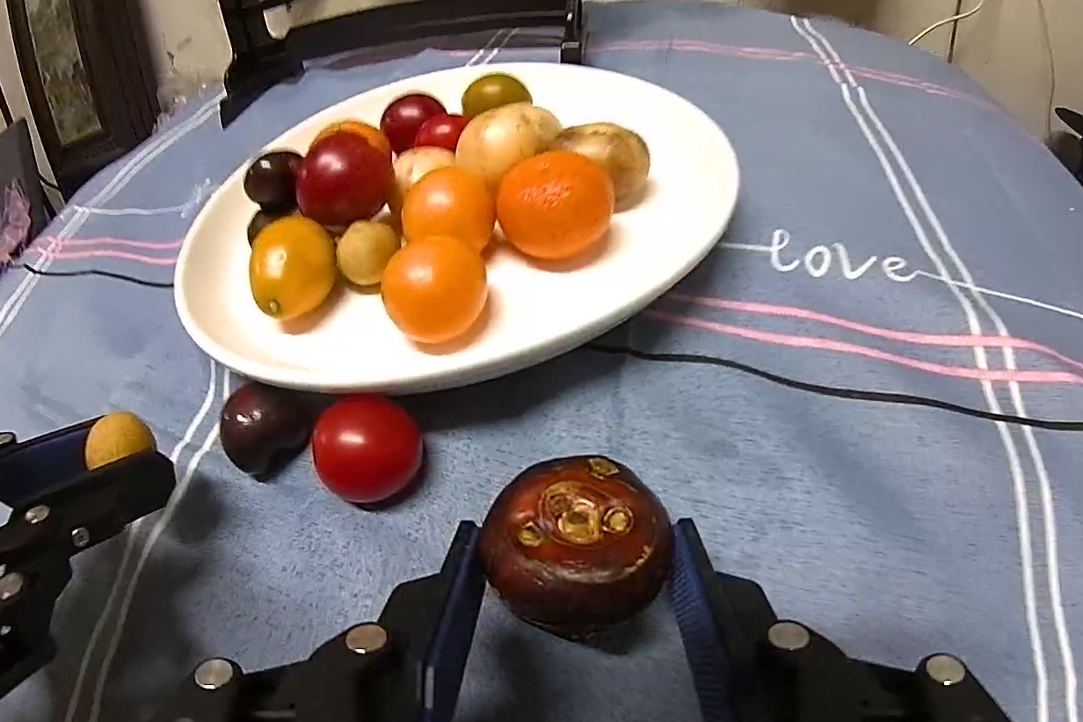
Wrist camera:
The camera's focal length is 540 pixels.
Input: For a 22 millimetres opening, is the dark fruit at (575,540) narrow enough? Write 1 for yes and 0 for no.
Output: 0
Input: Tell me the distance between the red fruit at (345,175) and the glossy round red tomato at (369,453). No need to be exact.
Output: 115 millimetres
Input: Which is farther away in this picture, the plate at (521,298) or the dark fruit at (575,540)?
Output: the plate
